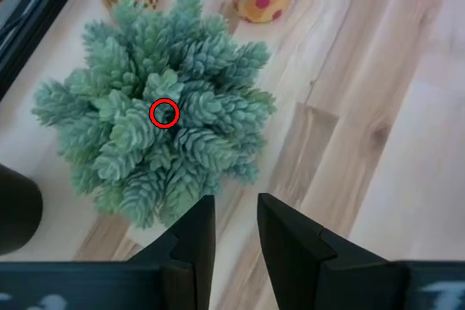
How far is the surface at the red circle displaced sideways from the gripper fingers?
1.4 in left to line up with the surface at the red circle.
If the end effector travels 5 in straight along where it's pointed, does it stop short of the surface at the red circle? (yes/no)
no
